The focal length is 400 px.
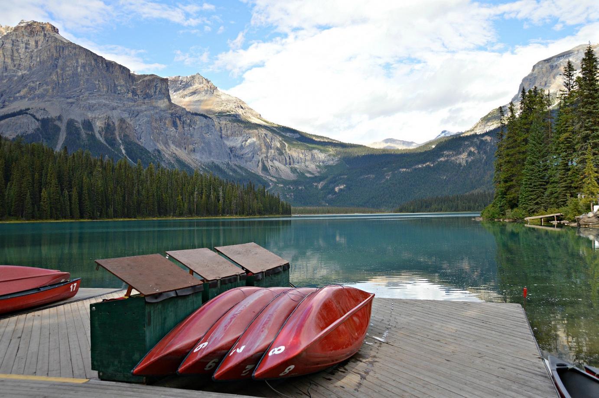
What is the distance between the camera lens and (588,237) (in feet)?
123

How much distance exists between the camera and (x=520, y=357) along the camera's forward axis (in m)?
7.59

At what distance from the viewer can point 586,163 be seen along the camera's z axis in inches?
1928

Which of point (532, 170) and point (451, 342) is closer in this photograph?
point (451, 342)

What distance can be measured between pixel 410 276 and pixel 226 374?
18051mm

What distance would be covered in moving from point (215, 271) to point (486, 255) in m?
26.1

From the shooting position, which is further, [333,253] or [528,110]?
[528,110]

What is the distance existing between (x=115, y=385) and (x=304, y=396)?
2.95 metres

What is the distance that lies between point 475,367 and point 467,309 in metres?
4.38

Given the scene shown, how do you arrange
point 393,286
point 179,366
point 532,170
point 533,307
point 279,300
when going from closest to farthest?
1. point 179,366
2. point 279,300
3. point 533,307
4. point 393,286
5. point 532,170

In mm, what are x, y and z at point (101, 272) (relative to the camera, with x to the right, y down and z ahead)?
(-12573, 4672, 25484)

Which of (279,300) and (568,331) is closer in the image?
(279,300)

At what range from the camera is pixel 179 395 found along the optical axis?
5723 mm

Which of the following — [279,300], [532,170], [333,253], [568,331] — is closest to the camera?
[279,300]

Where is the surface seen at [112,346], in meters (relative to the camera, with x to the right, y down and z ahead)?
(-3.08, 2.44, 6.64)

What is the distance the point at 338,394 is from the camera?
6.24 metres

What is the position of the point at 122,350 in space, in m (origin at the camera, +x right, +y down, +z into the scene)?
(-2.92, 2.49, 6.62)

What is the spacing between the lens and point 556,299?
15812mm

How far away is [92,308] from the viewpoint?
6.74 m

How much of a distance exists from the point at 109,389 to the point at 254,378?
216cm

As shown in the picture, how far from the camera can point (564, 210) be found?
54.4m

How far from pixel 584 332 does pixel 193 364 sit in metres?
11.1

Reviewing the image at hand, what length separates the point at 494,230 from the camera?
2084 inches
